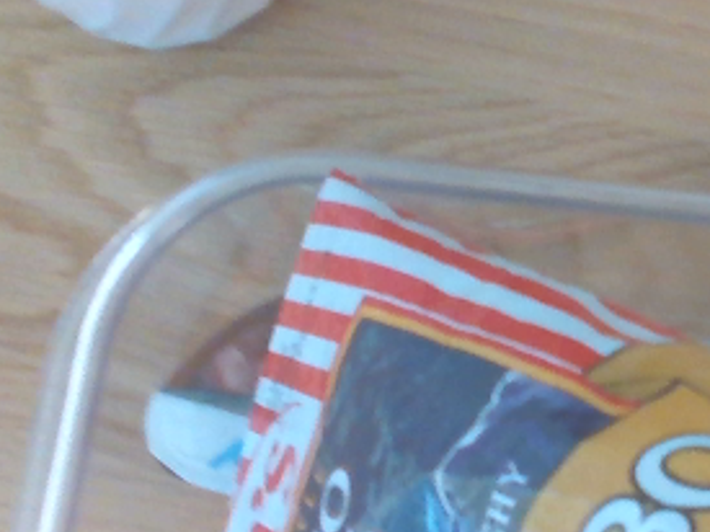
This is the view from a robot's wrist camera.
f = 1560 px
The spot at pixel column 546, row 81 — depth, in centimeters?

34 centimeters.

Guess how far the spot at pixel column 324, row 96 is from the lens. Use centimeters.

35 centimeters.

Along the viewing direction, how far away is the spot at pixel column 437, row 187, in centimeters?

27 centimeters.

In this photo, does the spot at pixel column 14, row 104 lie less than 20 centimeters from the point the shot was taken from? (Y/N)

N.

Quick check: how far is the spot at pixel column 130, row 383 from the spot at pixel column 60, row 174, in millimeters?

50 millimeters.

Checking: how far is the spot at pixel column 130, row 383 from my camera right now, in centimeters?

35 centimeters.

